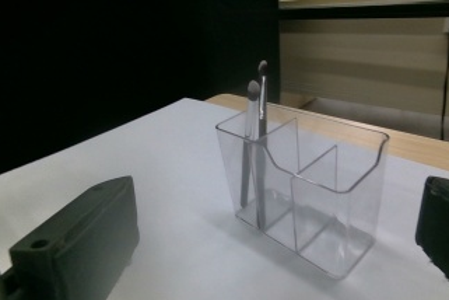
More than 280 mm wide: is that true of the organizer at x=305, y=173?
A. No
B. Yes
A. No
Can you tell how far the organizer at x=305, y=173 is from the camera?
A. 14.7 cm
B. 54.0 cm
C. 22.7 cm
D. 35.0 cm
C. 22.7 cm
